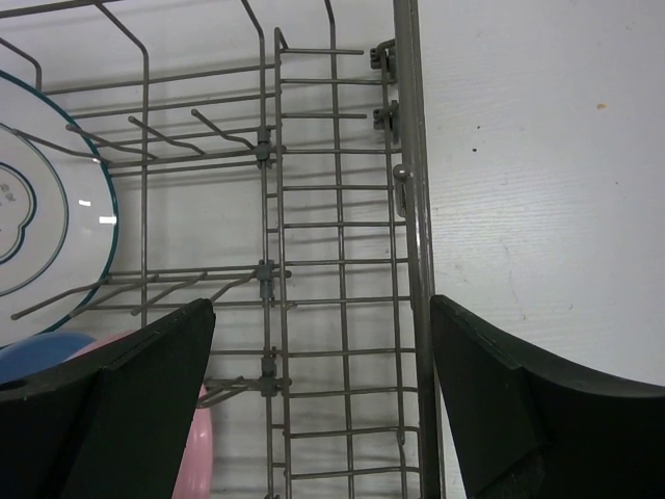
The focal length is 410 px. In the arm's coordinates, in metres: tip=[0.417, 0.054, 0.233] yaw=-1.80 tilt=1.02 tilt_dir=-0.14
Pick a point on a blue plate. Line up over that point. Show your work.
Blue plate: at (40, 352)
Where the gripper would land: (364, 306)
Offset right in the picture ≈ -0.177 m
Offset up in the picture ≈ -0.025 m
Picture right, in the arm's axes = (cos(yaw), sin(yaw)) = (cos(-1.80), sin(-1.80)) = (-0.227, -0.974)
Picture up, in the arm's axes = (-sin(yaw), cos(yaw)) = (0.974, -0.227)
Move = offset right * picture right + offset up * picture up = -0.177 * (-0.227, -0.974) + (-0.025) * (0.974, -0.227) = (0.016, 0.178) m
Goal = tip + move = (0.417, 0.054) + (0.016, 0.178) = (0.433, 0.232) m
Length of the move = sqrt(0.016^2 + 0.178^2) = 0.179 m
Lined up before the move (within 0.02 m)? 0.179 >= 0.02, so no
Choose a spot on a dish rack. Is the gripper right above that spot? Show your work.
Dish rack: at (268, 174)
Where the gripper would land: (364, 306)
Offset right in the picture ≈ -0.082 m
Offset up in the picture ≈ 0.117 m
Picture right, in the arm's axes = (cos(yaw), sin(yaw)) = (cos(-1.80), sin(-1.80)) = (-0.227, -0.974)
Picture up, in the arm's axes = (-sin(yaw), cos(yaw)) = (0.974, -0.227)
Move = offset right * picture right + offset up * picture up = -0.082 * (-0.227, -0.974) + 0.117 * (0.974, -0.227) = (0.133, 0.053) m
Goal = tip + move = (0.417, 0.054) + (0.133, 0.053) = (0.550, 0.107) m
Length of the move = sqrt(0.133^2 + 0.053^2) = 0.143 m
Lined up (within 0.02 m)? 0.143 >= 0.02, so no
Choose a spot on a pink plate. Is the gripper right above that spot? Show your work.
Pink plate: at (194, 475)
Where the gripper would land: (364, 306)
Offset right in the picture ≈ -0.118 m
Offset up in the picture ≈ -0.117 m
Picture right, in the arm's axes = (cos(yaw), sin(yaw)) = (cos(-1.80), sin(-1.80)) = (-0.227, -0.974)
Picture up, in the arm's axes = (-sin(yaw), cos(yaw)) = (0.974, -0.227)
Move = offset right * picture right + offset up * picture up = -0.118 * (-0.227, -0.974) + (-0.117) * (0.974, -0.227) = (-0.087, 0.141) m
Goal = tip + move = (0.417, 0.054) + (-0.087, 0.141) = (0.330, 0.195) m
Length of the move = sqrt((-0.087)^2 + 0.141^2) = 0.166 m
Lined up (within 0.02 m)? 0.166 >= 0.02, so no
